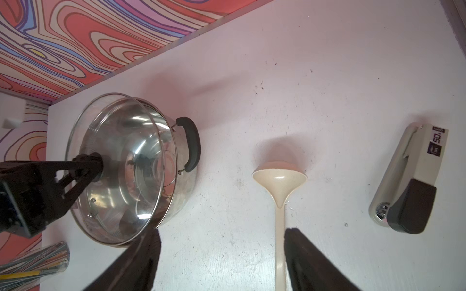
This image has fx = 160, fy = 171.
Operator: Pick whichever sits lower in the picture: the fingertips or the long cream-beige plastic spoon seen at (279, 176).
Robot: the fingertips
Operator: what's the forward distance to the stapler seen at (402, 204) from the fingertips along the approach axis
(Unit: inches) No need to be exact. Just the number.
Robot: 4
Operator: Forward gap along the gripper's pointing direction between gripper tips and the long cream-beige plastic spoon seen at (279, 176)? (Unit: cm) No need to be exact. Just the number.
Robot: 18
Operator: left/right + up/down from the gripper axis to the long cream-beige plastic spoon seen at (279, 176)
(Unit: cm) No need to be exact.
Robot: right: 10, down: 9
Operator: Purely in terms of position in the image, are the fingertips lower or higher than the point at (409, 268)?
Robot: higher
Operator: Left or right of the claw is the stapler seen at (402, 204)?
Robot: right
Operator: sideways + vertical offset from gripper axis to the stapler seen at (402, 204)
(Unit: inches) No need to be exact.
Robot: right: 9, down: 3
